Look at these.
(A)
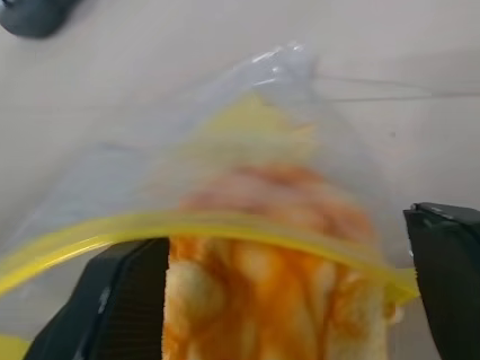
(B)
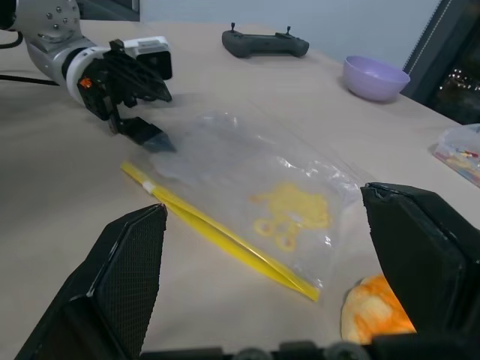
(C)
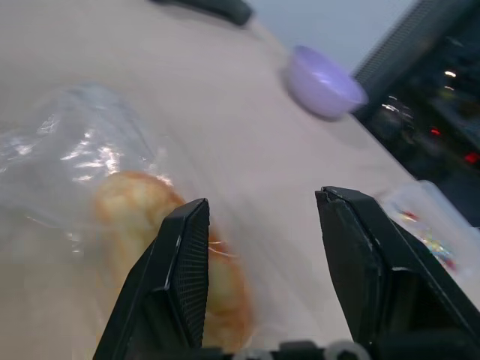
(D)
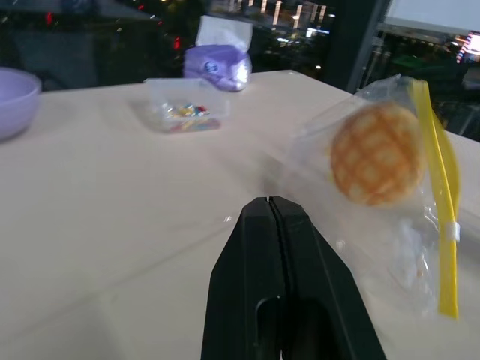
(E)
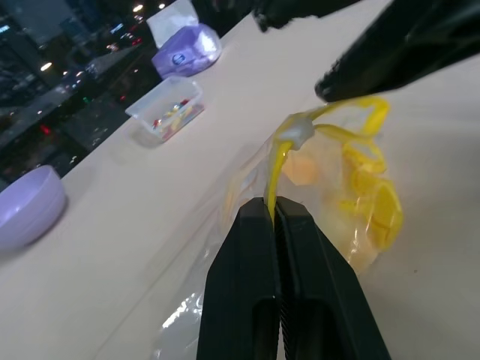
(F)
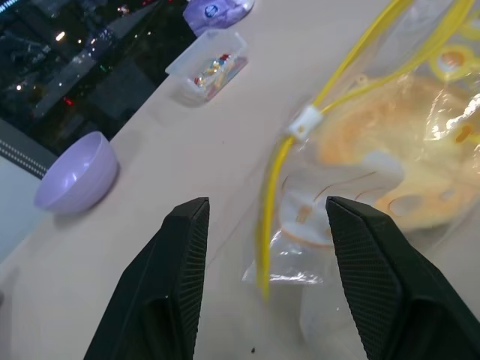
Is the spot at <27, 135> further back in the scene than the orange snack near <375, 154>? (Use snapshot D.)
yep
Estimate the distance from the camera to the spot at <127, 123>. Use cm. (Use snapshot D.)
It's about 41.3 cm away.
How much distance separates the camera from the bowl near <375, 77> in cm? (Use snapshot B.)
Estimated at 54.8 cm.
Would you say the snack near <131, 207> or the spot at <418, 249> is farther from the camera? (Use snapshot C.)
The more distant is the snack near <131, 207>.
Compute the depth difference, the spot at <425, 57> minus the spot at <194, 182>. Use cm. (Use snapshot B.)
Roughly 45.9 cm.
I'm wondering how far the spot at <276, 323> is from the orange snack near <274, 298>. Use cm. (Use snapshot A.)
Looks like 0.6 cm.
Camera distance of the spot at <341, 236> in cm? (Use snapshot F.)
9.2 cm from the camera.
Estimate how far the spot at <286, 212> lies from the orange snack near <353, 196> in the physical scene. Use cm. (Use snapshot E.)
Somewhere around 9.3 cm.
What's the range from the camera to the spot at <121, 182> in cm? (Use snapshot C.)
The spot at <121, 182> sits about 15.7 cm away.
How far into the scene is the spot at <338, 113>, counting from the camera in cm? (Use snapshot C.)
Maybe 42.0 cm.
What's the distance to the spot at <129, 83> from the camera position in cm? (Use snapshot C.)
Close to 25.6 cm.
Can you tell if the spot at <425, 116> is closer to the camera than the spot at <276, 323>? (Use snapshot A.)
nope
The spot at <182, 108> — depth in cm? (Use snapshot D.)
Maybe 45.9 cm.
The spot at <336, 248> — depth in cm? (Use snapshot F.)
The depth is 9.6 cm.
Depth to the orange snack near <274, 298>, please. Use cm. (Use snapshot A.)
The orange snack near <274, 298> sits about 10.6 cm away.
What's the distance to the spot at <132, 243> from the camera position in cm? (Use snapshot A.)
9.0 cm.
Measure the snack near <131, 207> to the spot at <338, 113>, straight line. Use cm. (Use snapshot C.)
That's roughly 35.2 cm.
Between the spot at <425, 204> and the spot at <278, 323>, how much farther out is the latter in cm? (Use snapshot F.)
About 2.8 cm further away.
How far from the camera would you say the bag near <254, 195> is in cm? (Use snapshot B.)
Estimated at 30.7 cm.
